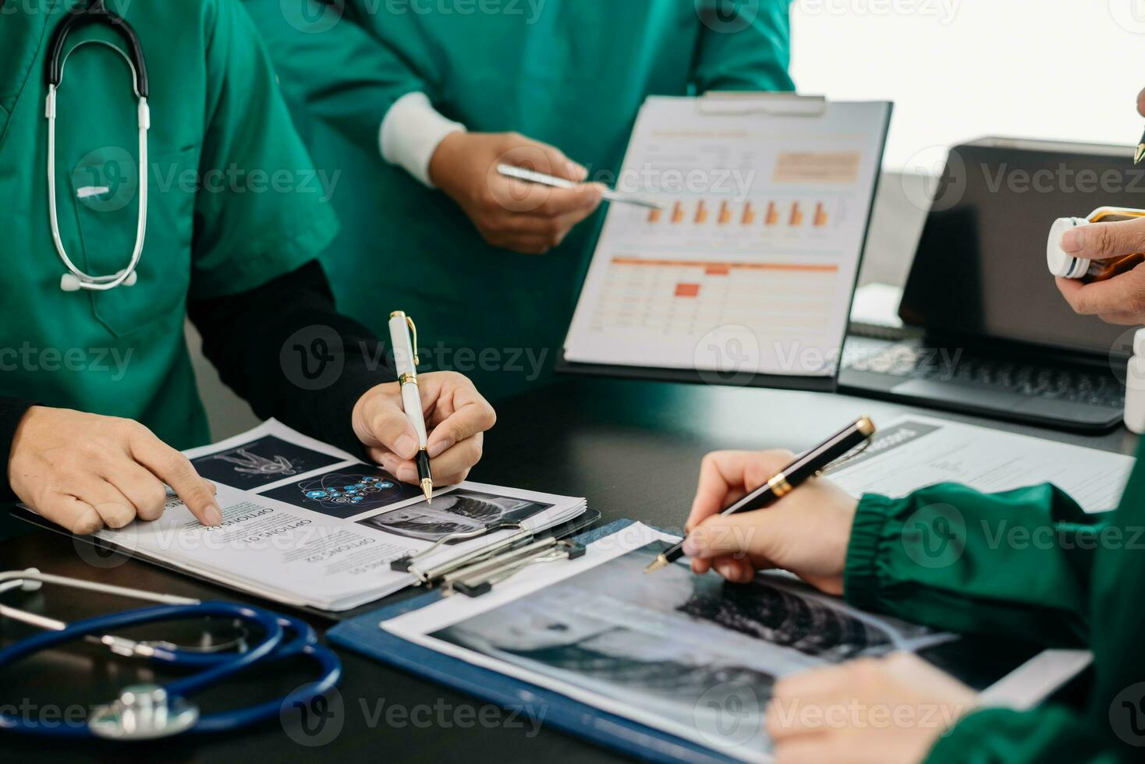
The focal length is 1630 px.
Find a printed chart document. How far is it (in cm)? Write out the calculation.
Pixel: (323, 523)
Opposite edges: (100, 533), (584, 509)
Size in pixels = √((584 - 100)² + (533 - 509)²) = 485 px
True size ≈ 27.4 cm
Depth = focal length × true size / size in pixels = 1630 × 27.4 / 485 = 92.1 cm
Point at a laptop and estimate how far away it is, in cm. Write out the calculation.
Pixel: (1004, 294)
Opposite edges: (963, 411), (1057, 143)
Size in pixels = √((1057 - 963)² + (411 - 143)²) = 284 px
True size ≈ 22.0 cm
Depth = focal length × true size / size in pixels = 1630 × 22.0 / 284 = 126.3 cm
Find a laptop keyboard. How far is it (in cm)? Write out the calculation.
Pixel: (990, 375)
Opposite edges: (846, 357), (1123, 391)
Size in pixels = √((1123 - 846)² + (391 - 357)²) = 279 px
True size ≈ 21.4 cm
Depth = focal length × true size / size in pixels = 1630 × 21.4 / 279 = 125.0 cm
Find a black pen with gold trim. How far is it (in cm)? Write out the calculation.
Pixel: (789, 478)
Opposite edges: (645, 572), (873, 423)
Size in pixels = √((873 - 645)² + (572 - 423)²) = 272 px
True size ≈ 14.0 cm
Depth = focal length × true size / size in pixels = 1630 × 14.0 / 272 = 83.9 cm
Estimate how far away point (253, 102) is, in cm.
122.3
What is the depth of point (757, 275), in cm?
119.4
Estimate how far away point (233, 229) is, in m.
1.213
